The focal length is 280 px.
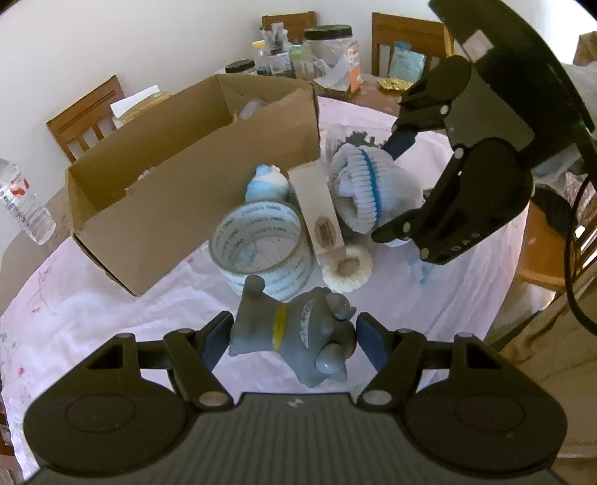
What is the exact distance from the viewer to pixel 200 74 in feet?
3.966

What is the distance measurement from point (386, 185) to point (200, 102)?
1.169 ft

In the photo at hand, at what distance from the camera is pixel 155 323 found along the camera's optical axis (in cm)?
23.9

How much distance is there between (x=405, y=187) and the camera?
0.676 ft

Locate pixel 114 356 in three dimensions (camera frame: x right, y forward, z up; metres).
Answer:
(-0.061, 0.074, -0.035)

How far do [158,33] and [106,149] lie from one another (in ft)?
3.735

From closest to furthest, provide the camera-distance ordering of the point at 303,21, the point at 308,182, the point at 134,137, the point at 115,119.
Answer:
1. the point at 308,182
2. the point at 134,137
3. the point at 115,119
4. the point at 303,21

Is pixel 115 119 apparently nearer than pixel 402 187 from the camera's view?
No

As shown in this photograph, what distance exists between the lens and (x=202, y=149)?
0.739 feet

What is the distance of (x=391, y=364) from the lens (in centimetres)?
7.3

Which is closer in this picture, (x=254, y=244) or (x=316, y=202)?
(x=316, y=202)

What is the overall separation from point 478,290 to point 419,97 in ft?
0.560

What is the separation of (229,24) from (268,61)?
1.015m

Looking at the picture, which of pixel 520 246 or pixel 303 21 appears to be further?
pixel 303 21

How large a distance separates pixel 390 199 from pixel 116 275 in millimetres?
255

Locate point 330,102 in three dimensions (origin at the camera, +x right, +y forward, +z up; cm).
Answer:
(6.5, 46.8, 28.1)

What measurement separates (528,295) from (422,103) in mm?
1267

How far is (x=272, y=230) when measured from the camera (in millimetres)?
277

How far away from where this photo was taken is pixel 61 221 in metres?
0.408

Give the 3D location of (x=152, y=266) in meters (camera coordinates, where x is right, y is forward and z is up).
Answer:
(-0.144, 0.255, -0.015)

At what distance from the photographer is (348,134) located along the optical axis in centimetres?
31.0

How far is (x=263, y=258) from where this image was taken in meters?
0.269

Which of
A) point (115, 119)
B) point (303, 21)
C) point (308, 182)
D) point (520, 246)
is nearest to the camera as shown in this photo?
point (308, 182)
